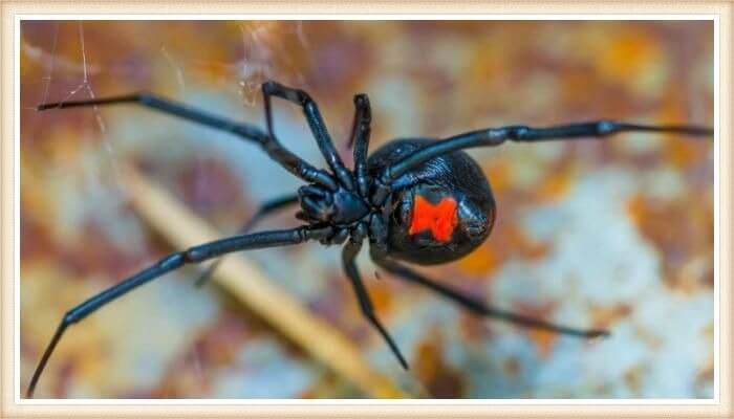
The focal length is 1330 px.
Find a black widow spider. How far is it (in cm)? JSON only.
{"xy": [363, 202], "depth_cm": 6.8}
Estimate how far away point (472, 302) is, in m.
0.077
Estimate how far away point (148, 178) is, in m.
0.079
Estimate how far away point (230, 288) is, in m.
0.077
